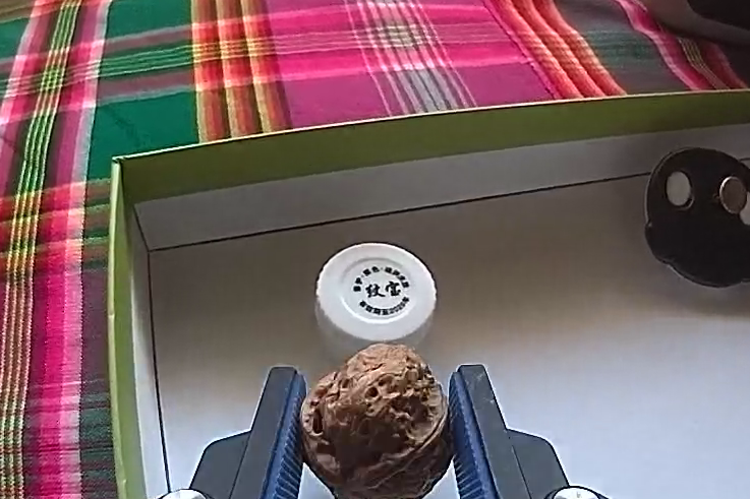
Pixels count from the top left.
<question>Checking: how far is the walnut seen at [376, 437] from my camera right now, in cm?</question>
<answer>around 9.8cm</answer>
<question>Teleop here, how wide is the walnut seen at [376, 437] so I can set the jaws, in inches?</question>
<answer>around 1.0in</answer>
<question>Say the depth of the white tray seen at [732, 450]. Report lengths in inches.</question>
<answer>around 5.3in</answer>
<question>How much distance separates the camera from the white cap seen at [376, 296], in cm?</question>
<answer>around 13.7cm</answer>
